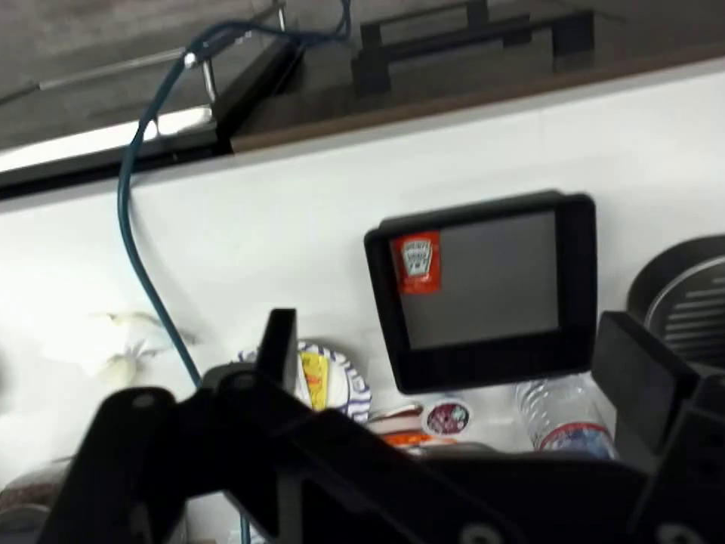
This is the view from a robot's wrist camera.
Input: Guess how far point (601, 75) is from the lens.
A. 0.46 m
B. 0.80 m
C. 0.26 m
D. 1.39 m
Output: A
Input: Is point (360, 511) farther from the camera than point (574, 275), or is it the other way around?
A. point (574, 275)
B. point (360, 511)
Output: A
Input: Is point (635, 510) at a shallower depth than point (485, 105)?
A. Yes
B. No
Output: A
